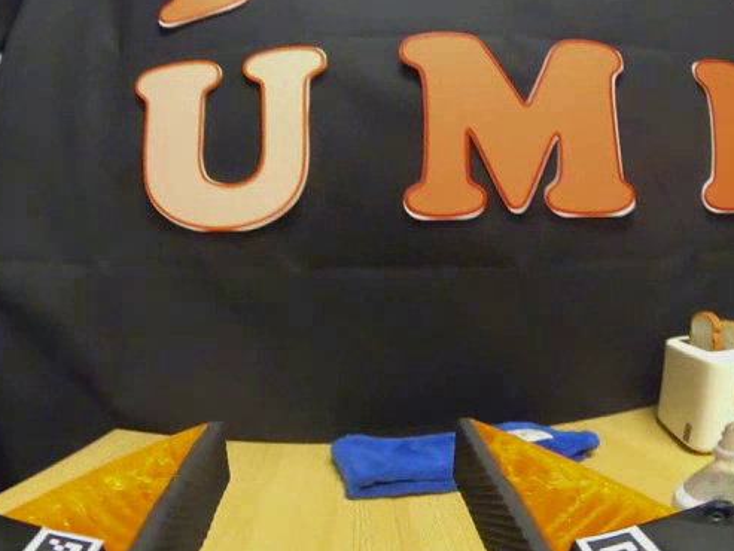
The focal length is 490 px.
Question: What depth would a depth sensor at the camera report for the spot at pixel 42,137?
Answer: 615 mm.

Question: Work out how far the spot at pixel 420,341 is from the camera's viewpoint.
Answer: 673 mm.

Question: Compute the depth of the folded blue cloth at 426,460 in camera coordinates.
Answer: 561 mm.

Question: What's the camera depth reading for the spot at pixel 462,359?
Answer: 674 mm.

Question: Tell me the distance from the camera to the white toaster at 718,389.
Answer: 464 mm.

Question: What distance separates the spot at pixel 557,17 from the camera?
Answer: 607 mm.

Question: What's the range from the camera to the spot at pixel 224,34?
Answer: 649 mm.

